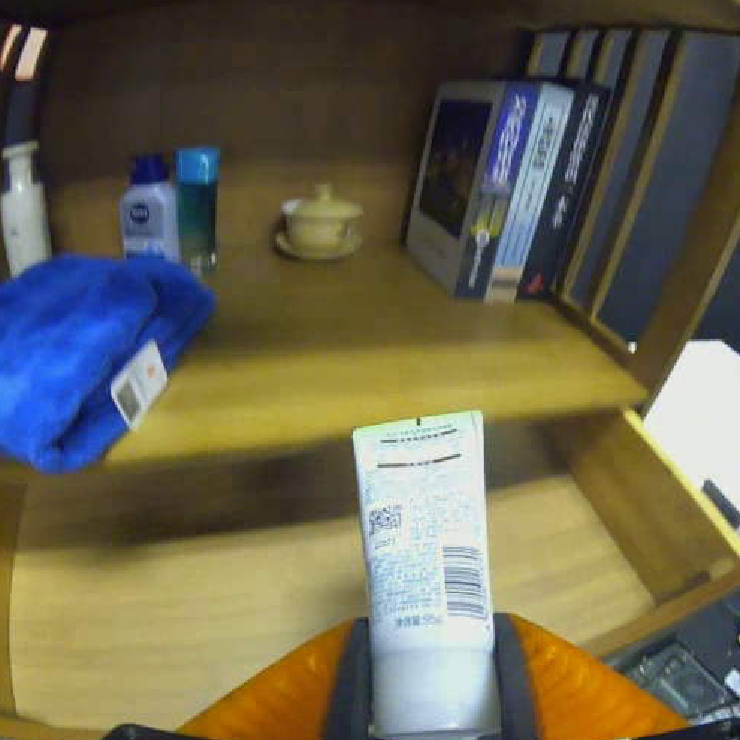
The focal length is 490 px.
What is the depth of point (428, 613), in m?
0.123
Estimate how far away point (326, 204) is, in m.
0.445
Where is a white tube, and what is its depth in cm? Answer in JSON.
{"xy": [423, 534], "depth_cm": 13.7}
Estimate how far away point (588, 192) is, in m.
0.390
